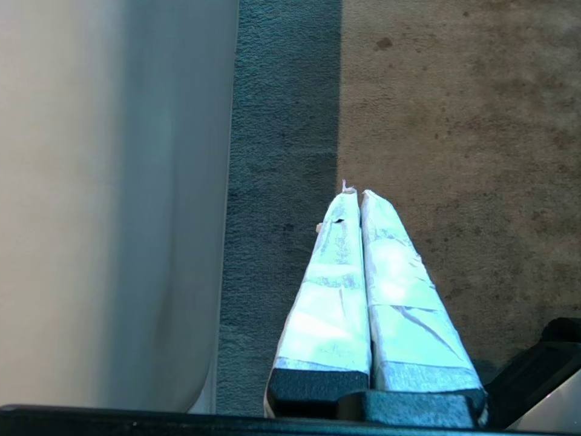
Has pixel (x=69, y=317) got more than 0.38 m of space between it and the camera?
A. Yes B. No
B.
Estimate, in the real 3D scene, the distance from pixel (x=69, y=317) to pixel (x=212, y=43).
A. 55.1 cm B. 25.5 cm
B.
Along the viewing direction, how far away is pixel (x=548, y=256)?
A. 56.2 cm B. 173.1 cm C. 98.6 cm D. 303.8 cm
A.
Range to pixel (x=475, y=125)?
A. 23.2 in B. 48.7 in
A.
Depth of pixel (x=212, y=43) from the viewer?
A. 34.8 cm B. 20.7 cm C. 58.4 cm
A.
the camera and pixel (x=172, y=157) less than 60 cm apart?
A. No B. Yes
B.
